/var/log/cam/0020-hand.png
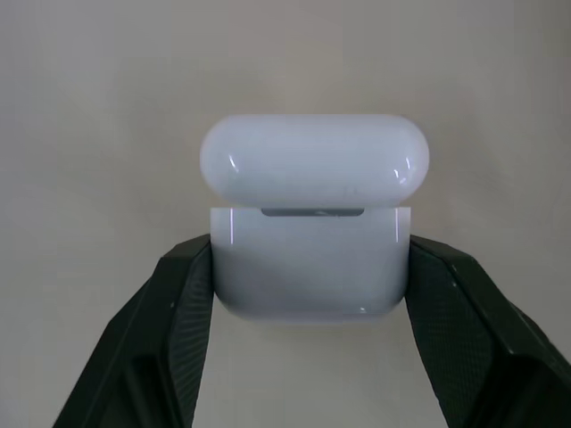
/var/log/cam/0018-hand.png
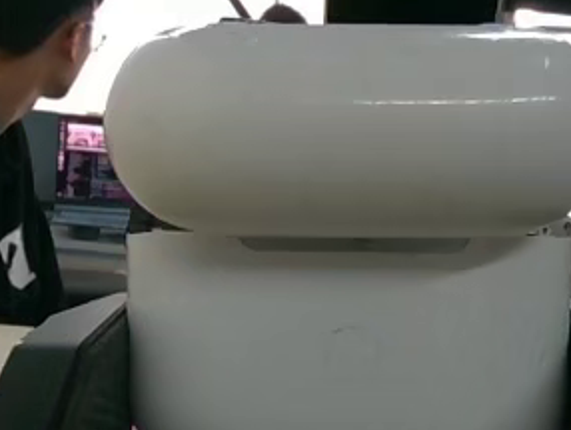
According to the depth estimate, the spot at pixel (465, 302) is 8.5 cm from the camera.
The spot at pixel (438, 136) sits 7.5 cm from the camera.
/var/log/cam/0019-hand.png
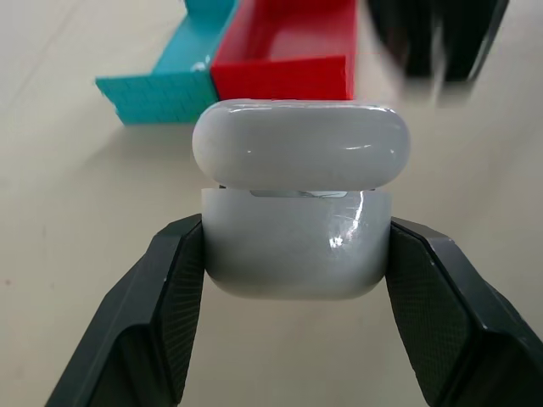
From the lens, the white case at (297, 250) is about 8.3 cm away.
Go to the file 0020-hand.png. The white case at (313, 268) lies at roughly 8.3 cm from the camera.
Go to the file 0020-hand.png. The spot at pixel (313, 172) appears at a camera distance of 7.4 cm.
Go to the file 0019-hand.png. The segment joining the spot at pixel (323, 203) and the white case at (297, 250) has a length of 1.3 cm.
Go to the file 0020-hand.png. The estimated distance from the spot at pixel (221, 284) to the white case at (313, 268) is 2.3 cm.
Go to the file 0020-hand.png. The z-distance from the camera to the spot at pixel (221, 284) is 8.6 cm.
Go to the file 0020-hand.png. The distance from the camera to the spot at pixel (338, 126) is 7.6 cm.
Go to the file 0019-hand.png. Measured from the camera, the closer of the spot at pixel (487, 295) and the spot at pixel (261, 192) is the spot at pixel (487, 295).
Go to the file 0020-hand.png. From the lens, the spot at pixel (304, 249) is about 8.3 cm away.
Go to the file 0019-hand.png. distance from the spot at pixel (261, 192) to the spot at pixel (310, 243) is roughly 1.8 cm
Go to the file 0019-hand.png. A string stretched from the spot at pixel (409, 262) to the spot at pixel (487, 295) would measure 2.0 cm.
